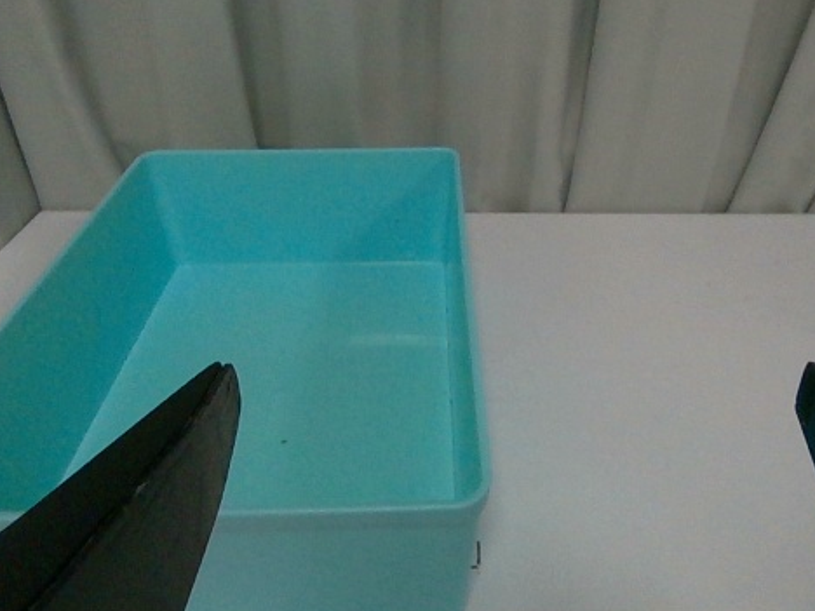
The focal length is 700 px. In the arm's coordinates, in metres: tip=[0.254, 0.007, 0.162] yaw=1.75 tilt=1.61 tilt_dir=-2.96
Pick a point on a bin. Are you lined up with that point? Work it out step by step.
Bin: pixel (307, 371)
Where the gripper would land, going straight down: below the picture
Gap right in the picture ≈ -0.094 m
Gap up in the picture ≈ 0.282 m
Picture right, in the arm's axes = (cos(yaw), sin(yaw)) = (cos(1.75), sin(1.75)) = (-0.178, 0.984)
Picture up, in the arm's axes = (-sin(yaw), cos(yaw)) = (-0.984, -0.178)
Move = gap right * picture right + gap up * picture up = -0.094 * (-0.178, 0.984) + 0.282 * (-0.984, -0.178) = (-0.261, -0.143) m
Goal = tip + move = (0.254, 0.007) + (-0.261, -0.143) = (-0.007, -0.136) m
Length of the move = sqrt((-0.261)^2 + (-0.143)^2) = 0.298 m
Lined up (within 0.02 m)? 0.298 >= 0.02, so no
